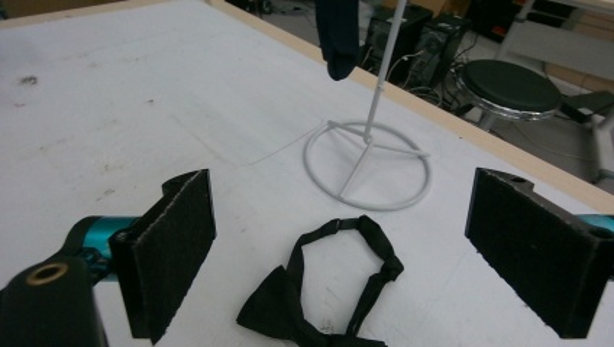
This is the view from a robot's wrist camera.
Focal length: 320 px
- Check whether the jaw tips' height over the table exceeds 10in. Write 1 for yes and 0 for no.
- 0.
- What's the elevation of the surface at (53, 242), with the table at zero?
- Approx. 0.0in.
